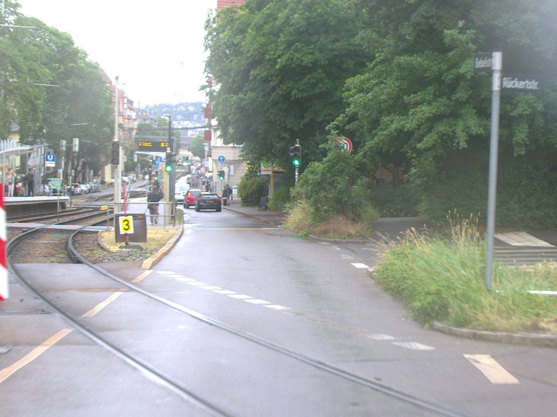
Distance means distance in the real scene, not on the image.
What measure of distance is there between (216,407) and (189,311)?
5.45 m

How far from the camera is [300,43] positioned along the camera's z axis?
166ft

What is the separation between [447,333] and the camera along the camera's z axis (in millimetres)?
12168

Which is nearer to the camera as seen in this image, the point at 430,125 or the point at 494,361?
the point at 494,361

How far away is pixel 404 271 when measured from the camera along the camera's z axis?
56.7 ft

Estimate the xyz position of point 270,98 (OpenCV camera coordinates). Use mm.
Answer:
(-334, -4740, 53358)

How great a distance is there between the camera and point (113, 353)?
10173mm

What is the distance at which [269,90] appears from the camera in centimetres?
5389

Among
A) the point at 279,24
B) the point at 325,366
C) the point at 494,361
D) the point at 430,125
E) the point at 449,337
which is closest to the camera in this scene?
the point at 325,366

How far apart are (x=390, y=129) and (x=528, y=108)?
331 cm

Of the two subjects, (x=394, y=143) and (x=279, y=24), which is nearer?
(x=394, y=143)

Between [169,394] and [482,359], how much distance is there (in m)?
3.16

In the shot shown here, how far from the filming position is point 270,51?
2041 inches

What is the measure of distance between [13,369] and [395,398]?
3.23 m

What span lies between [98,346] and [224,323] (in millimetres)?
2190

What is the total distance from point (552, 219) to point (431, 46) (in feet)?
18.0

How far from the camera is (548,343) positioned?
11466 millimetres

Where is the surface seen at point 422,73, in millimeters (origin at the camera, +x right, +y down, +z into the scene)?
(3653, -3396, 31312)

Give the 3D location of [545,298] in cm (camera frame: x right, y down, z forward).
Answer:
(283, 95, 1315)

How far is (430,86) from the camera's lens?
31.7 metres

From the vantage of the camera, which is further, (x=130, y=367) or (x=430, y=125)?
(x=430, y=125)

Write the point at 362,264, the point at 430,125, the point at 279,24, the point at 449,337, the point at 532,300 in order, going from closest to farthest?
the point at 449,337 → the point at 532,300 → the point at 362,264 → the point at 430,125 → the point at 279,24

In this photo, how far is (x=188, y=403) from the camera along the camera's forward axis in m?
8.05
